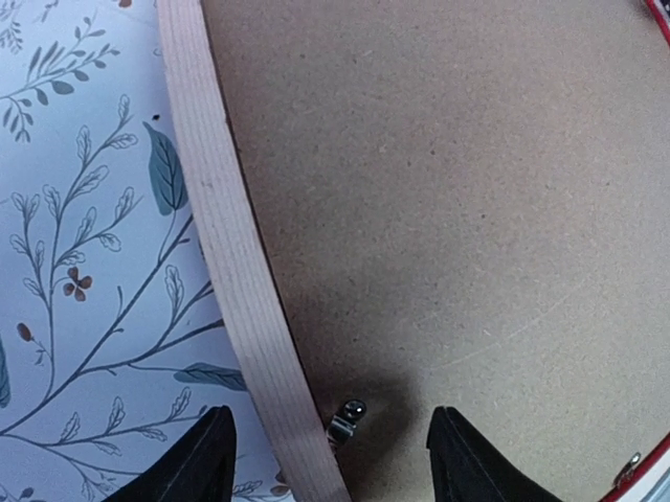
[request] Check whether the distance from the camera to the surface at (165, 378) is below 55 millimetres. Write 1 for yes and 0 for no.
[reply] 0
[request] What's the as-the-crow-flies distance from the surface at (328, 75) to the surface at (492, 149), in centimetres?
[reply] roughly 6.3 centimetres
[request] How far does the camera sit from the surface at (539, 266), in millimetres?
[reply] roughly 114 millimetres
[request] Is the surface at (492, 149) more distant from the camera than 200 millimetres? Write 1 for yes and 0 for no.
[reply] 0
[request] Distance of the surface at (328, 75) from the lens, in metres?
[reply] roughly 0.111 metres
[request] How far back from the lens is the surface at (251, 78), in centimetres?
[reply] roughly 10.8 centimetres
